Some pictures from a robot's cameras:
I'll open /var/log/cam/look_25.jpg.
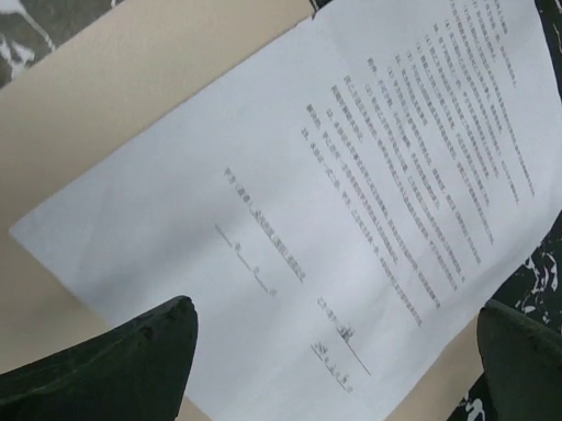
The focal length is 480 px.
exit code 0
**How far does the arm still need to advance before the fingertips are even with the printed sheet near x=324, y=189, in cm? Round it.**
9 cm

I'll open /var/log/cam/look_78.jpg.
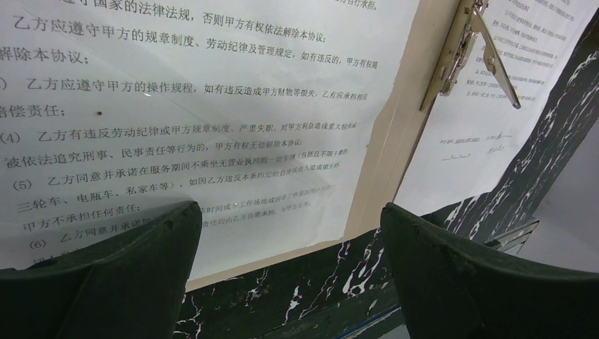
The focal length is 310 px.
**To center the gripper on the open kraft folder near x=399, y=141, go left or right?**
Right

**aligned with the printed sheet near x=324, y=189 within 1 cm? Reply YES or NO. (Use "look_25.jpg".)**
NO

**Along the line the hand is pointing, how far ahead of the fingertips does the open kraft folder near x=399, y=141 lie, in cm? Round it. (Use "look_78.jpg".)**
7 cm

